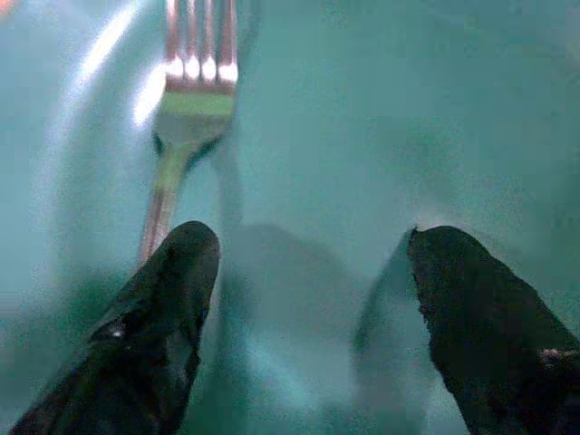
- range to pixel x=449, y=36 (centimetres): 11.1
- distance from camera to pixel x=146, y=265 (centimetres): 7.9
- camera range to pixel x=21, y=151 (centimetres): 9.5
- sensor-to-pixel x=14, y=207 distance (centimetres): 9.3
- pixel x=47, y=265 range from camera (centimetres): 9.2
- pixel x=189, y=56 camera distance (centimetres): 10.9
- spatial distance pixel x=399, y=369 to pixel x=14, y=207 (centimetres): 10.8
